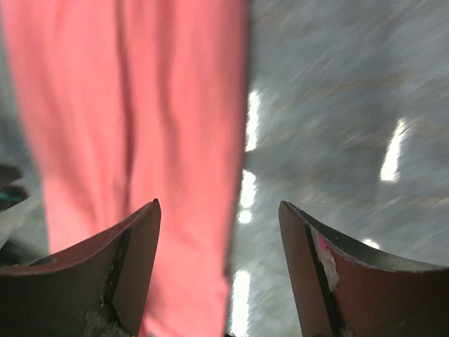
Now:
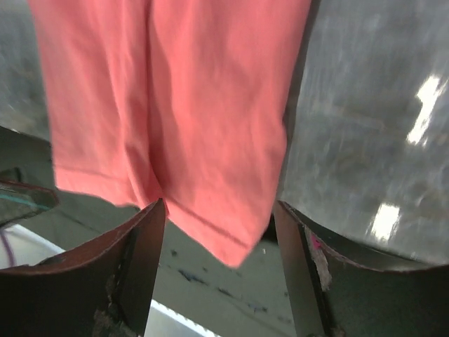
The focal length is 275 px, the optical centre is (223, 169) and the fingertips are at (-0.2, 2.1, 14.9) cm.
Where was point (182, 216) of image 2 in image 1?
[159, 327]
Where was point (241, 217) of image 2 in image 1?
[203, 335]
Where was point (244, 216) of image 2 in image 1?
[205, 334]
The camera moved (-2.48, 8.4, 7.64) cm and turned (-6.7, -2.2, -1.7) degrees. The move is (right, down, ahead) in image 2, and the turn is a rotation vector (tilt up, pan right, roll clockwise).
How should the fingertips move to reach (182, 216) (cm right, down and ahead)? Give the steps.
Match in image 1: (159, 327)
Lens distortion: small
Without the rotation = (159, 327) rotated by (6.7, 2.2, 1.7) degrees = (169, 284)
Disparity in y = 284 − 216 = 68 px
Pixels from centre = 284 − 169 = 115 px
Depth = (focal length × move down − pixels from centre × move ahead) / disparity = (275 × 8.4 − 115 × 7.64) / 68 = (2310 − 878.6) / 68 = 1431.4 / 68 = 21.1 cm
Right of the camera = (x − centre x) × depth / focal length = (182 − 223) × 21.1 / 275 = -3.1 cm
Down from the camera = (y − centre y) × depth / focal length = (216 − 169) × 21.1 / 275 = 3.6 cm
Offset = (right, down, depth) − fingertips = (-3.1, 3.6, 21.1) − (-0.2, 2.1, 14.9) = (-2.9, 1.5, 6.2) cm
If I closed now, would that point be between the fingertips? no
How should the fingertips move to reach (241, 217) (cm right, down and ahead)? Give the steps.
Match in image 1: (203, 335)
Lens distortion: small
Without the rotation = (203, 335) rotated by (6.7, 2.2, 1.7) degrees = (210, 293)
Disparity in y = 293 − 217 = 76 px
Pixels from centre = 293 − 169 = 124 px
Depth = (focal length × move down − pixels from centre × move ahead) / disparity = (275 × 8.4 − 124 × 7.64) / 76 = (2310 − 947.36) / 76 = 1362.64 / 76 = 17.9 cm
Right of the camera = (x − centre x) × depth / focal length = (241 − 223) × 17.9 / 275 = 1.2 cm
Down from the camera = (y − centre y) × depth / focal length = (217 − 169) × 17.9 / 275 = 3.1 cm
Offset = (right, down, depth) − fingertips = (1.2, 3.1, 17.9) − (-0.2, 2.1, 14.9) = (1.4, 1.0, 3.0) cm
If I closed now, would that point be between the fingertips? no
